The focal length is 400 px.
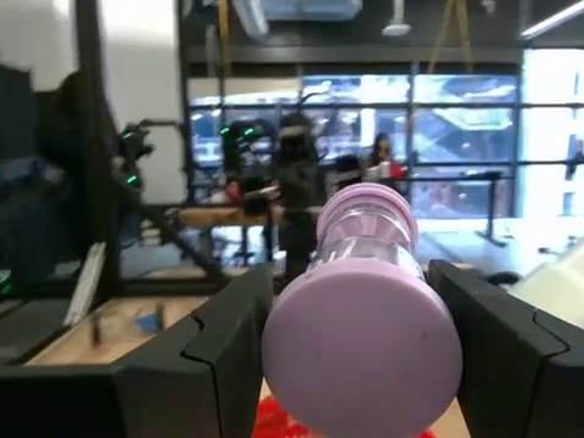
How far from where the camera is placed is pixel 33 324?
694 millimetres

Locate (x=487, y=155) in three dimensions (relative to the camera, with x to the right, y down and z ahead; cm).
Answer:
(216.6, -70.8, 423.5)

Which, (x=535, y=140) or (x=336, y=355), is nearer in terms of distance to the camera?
(x=336, y=355)

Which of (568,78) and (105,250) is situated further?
(568,78)

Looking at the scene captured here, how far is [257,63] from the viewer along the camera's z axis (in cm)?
415.5

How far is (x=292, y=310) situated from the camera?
0.287ft

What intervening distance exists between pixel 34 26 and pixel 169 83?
1.315 meters

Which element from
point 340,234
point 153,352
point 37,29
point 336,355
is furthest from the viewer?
point 37,29

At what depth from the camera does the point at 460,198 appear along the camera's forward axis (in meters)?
4.313

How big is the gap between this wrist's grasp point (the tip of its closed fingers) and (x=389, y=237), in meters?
0.019

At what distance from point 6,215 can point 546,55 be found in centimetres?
491.2

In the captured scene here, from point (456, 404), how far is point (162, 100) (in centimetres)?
294.6

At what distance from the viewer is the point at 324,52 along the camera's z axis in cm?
408.9

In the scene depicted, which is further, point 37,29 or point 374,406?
point 37,29

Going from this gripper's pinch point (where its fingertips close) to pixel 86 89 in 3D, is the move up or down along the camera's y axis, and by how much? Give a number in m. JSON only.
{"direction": "up", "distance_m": 0.247}

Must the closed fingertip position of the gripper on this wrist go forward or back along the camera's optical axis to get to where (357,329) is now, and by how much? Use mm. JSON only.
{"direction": "back", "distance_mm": 22}

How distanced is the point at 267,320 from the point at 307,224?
633 mm

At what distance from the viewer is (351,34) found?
4050 mm

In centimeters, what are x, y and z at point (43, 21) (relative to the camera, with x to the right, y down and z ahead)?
(-199.8, -159.5, 330.8)

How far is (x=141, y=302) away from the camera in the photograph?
0.757m

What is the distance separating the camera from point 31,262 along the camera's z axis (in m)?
0.874

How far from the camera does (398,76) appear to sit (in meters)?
4.126

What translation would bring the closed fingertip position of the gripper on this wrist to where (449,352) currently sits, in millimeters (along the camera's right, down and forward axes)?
(16, 12, -24)

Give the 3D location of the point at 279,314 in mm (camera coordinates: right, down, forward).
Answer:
(-3, 21, 88)

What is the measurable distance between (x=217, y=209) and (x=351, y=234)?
67.70 inches

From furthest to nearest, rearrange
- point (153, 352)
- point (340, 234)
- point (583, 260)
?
point (583, 260), point (340, 234), point (153, 352)

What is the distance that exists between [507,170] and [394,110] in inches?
56.90
